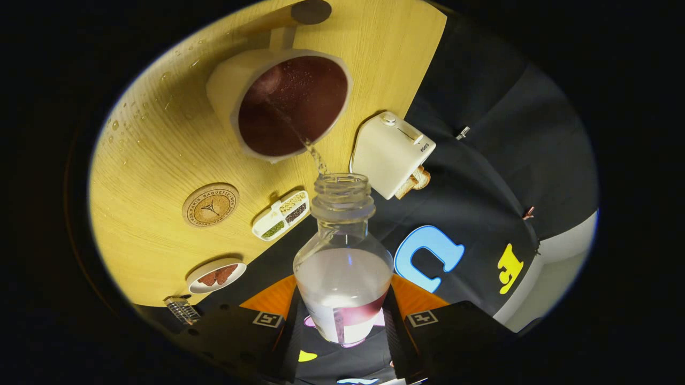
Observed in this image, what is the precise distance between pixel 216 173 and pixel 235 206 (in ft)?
0.290

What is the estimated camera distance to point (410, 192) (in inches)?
28.78

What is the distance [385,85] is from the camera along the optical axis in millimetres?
308

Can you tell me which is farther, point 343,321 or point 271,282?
point 271,282

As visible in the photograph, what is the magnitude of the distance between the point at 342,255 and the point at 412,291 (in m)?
0.060

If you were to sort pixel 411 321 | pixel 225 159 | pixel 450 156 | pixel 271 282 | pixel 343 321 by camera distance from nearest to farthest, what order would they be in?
1. pixel 411 321
2. pixel 343 321
3. pixel 225 159
4. pixel 271 282
5. pixel 450 156

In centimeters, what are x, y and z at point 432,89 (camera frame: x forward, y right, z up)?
(70.5, 47.8, 70.8)

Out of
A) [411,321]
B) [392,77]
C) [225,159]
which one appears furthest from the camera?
[392,77]

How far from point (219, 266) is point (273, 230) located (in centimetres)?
16.1

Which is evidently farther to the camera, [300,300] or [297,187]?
[297,187]

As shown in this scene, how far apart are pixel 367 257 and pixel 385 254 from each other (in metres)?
0.015

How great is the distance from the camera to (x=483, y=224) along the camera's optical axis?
2.311ft

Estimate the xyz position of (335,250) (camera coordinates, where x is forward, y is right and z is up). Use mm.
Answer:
(91, -6, -32)

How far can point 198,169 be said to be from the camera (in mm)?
150

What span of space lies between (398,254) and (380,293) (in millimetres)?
609

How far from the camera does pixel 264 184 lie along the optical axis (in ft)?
0.922

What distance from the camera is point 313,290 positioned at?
0.278 feet

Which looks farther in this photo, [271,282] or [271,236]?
[271,282]

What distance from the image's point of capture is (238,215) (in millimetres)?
275

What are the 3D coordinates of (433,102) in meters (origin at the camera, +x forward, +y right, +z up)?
(0.764, 0.493, 0.633)

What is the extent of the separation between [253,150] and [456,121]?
3.474 feet

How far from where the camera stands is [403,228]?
0.676 meters

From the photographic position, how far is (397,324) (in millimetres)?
65
